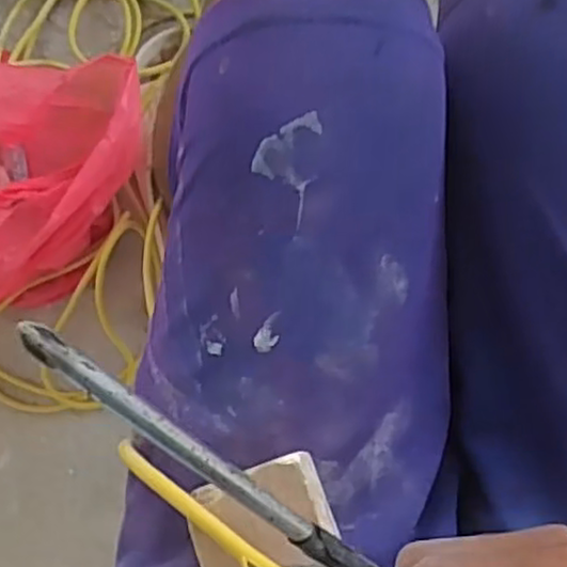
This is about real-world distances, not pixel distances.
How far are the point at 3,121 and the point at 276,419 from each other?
466 millimetres

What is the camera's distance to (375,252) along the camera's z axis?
29.1 centimetres

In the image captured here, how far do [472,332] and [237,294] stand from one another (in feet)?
0.356

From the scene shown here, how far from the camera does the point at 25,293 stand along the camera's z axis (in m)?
0.771

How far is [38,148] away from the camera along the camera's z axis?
0.728m

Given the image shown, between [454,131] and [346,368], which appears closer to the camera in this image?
[346,368]

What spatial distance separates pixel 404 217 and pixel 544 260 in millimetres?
59

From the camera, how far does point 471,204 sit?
1.071 ft

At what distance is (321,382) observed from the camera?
288 mm

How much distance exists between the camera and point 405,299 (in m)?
0.304

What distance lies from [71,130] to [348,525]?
551 millimetres

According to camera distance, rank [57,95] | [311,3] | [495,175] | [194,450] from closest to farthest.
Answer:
[194,450], [311,3], [495,175], [57,95]

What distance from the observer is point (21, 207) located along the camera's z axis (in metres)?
0.681

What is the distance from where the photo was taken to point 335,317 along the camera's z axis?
0.288 meters

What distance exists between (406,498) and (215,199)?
0.143 metres

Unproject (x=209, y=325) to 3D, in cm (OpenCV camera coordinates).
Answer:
(-2.8, 1.6, 29.6)

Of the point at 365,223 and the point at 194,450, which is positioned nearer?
the point at 194,450

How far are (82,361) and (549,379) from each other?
0.223 meters

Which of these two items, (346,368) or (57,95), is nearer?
(346,368)

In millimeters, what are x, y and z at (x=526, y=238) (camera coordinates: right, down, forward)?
(97, -18, 311)

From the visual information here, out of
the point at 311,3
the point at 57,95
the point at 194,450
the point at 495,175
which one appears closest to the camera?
the point at 194,450

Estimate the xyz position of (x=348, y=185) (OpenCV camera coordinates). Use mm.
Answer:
(24, -36, 285)

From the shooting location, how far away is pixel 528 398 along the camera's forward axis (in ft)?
1.037
